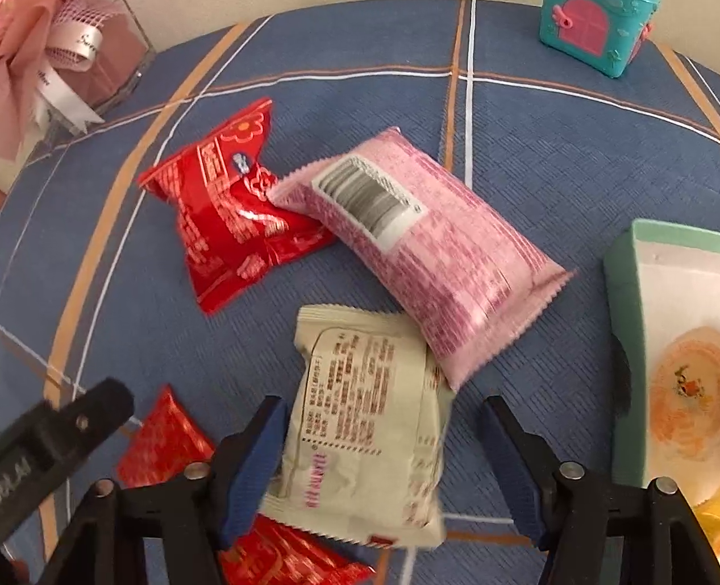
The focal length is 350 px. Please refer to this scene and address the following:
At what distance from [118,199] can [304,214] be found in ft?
0.53

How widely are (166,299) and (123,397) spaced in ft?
0.18

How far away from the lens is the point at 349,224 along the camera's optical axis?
0.11 m

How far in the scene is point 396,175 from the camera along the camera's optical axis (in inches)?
4.15

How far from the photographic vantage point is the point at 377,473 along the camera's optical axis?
9.6 cm

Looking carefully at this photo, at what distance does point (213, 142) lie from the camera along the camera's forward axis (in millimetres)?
119

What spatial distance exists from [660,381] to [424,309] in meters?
0.10

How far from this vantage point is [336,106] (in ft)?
0.57

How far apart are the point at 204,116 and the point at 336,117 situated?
4.00 inches

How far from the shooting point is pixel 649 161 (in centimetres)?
12.6

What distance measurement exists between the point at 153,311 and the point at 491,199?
16.2 cm

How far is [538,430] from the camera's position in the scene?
0.10 metres

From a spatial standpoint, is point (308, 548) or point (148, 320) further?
point (148, 320)

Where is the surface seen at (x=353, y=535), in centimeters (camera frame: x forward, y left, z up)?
(9.2, 0.3, -7.7)

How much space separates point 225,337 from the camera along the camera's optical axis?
0.14 m

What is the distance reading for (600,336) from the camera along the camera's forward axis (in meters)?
0.11

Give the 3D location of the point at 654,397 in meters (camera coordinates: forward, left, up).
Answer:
(0.092, -0.111, -0.038)

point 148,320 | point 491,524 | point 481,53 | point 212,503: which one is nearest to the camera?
point 212,503

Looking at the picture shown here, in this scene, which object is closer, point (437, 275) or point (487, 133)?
point (437, 275)

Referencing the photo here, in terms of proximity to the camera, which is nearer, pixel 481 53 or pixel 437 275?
pixel 437 275

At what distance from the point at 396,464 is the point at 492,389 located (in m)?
0.04

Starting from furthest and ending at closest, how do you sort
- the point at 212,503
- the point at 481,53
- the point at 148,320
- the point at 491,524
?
the point at 481,53 → the point at 148,320 → the point at 491,524 → the point at 212,503

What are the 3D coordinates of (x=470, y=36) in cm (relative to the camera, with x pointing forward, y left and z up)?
(18.7, -7.3, 18.1)
